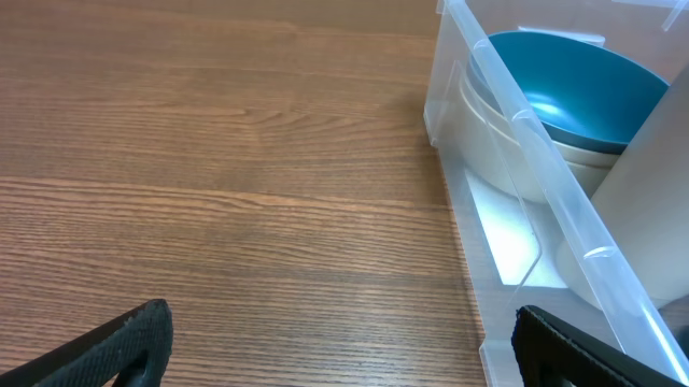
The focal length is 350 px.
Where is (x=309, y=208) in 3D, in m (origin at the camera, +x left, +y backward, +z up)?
(0.030, -0.290, -0.011)

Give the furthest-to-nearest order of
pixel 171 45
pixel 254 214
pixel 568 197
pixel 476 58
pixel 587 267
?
1. pixel 171 45
2. pixel 254 214
3. pixel 476 58
4. pixel 568 197
5. pixel 587 267

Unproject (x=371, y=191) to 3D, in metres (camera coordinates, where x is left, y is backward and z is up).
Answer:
(-0.022, -0.310, 0.003)

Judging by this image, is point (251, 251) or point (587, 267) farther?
point (251, 251)

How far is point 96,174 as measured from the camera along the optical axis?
0.961ft

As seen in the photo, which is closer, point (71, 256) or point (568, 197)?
point (568, 197)

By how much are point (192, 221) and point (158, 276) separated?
4.9 centimetres

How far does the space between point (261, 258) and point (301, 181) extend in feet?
0.280

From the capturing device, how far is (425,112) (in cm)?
39.0

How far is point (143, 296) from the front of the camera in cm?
22.5

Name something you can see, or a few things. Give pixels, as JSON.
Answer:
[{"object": "cream bowl", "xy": [497, 145]}]

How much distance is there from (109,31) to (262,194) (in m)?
0.379

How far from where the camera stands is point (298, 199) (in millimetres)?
295

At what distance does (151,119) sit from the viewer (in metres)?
0.350

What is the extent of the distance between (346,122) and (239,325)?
0.773 feet

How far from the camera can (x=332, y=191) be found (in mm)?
305

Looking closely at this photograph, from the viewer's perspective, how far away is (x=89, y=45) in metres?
0.441

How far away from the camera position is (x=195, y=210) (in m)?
0.277
